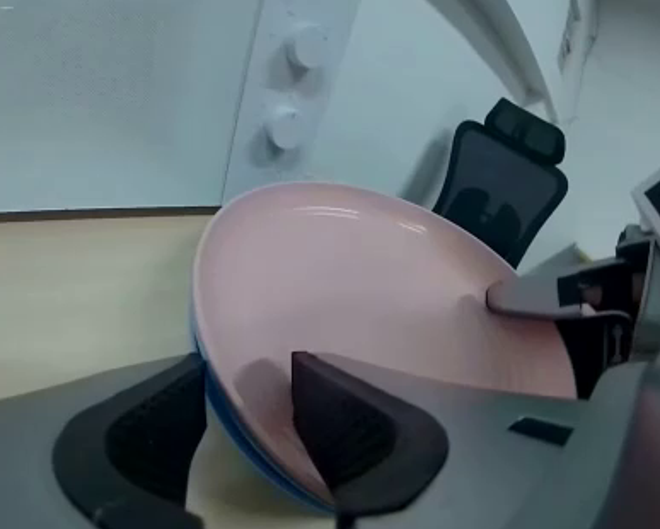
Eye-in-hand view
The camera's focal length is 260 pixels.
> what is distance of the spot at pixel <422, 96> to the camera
87.2 centimeters
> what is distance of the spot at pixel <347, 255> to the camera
20.0 centimeters
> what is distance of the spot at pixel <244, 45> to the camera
15.1 centimeters
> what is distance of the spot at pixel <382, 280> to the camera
20.6 centimeters
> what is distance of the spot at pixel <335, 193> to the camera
20.3 centimeters
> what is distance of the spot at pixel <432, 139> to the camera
107.9 centimeters
